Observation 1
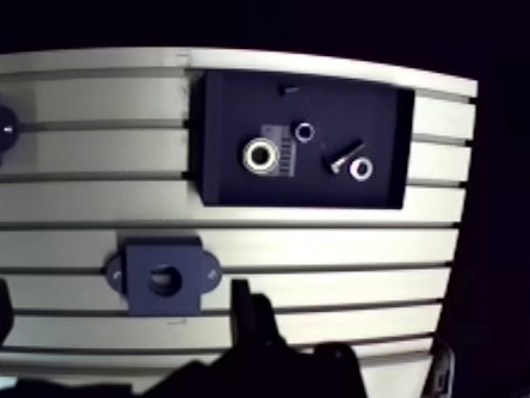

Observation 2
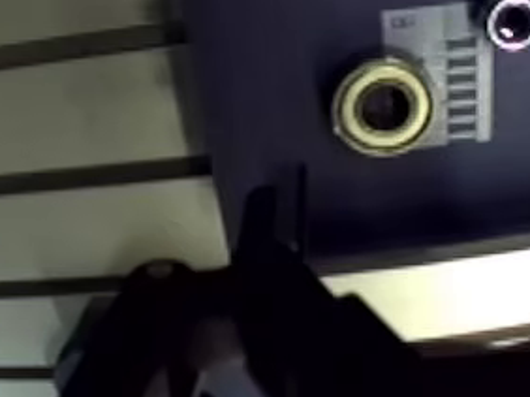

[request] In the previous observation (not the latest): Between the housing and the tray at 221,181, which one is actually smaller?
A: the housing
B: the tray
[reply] A
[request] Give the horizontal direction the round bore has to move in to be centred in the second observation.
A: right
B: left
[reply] B
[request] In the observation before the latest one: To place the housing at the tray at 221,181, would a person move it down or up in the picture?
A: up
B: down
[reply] A
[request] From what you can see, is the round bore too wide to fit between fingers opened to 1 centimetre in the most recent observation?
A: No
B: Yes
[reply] B
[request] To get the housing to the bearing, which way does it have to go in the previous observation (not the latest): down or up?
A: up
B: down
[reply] A
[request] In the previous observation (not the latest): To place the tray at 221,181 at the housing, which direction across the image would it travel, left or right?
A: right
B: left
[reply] B
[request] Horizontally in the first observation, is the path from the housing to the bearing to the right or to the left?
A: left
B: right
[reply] B
